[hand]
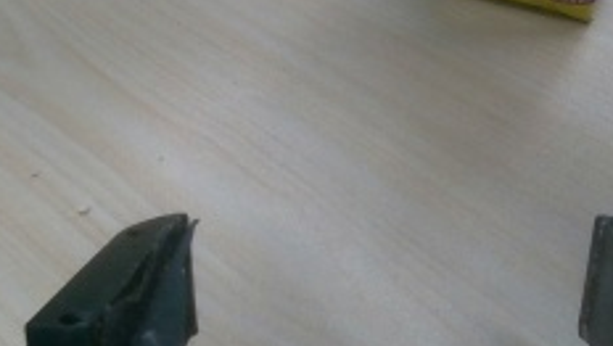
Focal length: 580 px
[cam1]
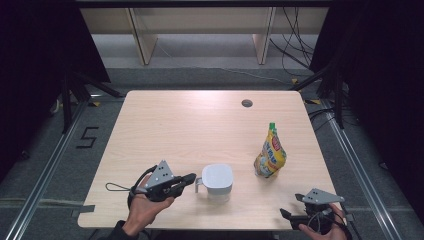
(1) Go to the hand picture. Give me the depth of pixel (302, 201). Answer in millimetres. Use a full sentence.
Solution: Relative to the camera, pixel (302, 201) sits at a depth of 144 millimeters.
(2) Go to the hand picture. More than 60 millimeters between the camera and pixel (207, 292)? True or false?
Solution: True.
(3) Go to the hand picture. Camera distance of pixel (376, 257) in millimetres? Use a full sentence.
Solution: Measured from the camera, pixel (376, 257) is 134 millimeters away.
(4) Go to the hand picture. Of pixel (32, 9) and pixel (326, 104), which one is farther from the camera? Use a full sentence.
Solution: Ranking pixel (326, 104) and pixel (32, 9) by depth, the farther comes out as pixel (32, 9).
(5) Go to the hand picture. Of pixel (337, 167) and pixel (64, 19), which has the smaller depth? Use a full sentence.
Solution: The nearer to the camera, of pixel (337, 167) and pixel (64, 19), is pixel (337, 167).
